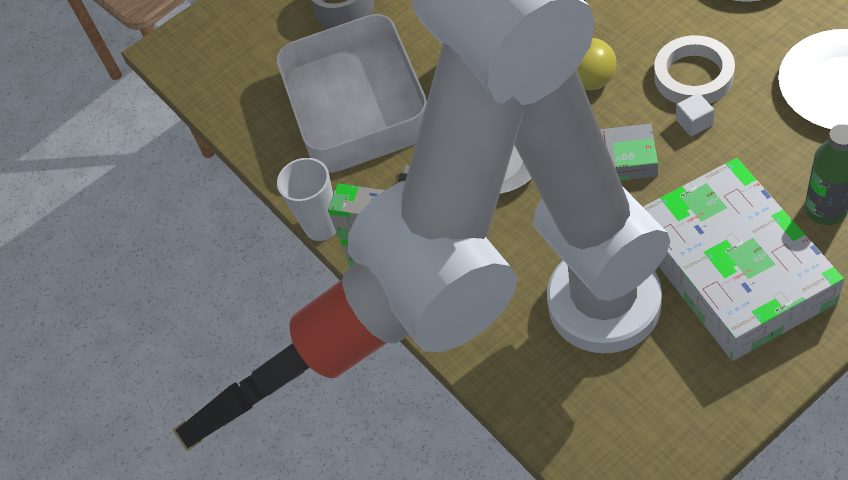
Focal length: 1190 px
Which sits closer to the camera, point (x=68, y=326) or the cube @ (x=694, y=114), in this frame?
the cube @ (x=694, y=114)
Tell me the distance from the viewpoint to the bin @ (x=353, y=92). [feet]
approx. 5.7 feet
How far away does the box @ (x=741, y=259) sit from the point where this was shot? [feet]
approx. 4.7 feet
